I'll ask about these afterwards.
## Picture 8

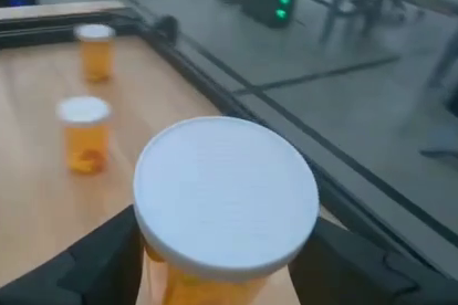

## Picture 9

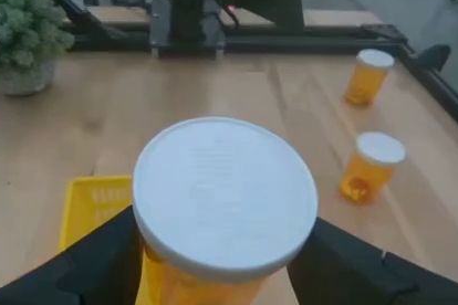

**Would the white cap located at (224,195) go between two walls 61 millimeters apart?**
yes

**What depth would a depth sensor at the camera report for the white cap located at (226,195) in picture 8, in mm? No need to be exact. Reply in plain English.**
Roughly 83 millimeters from the viewpoint.

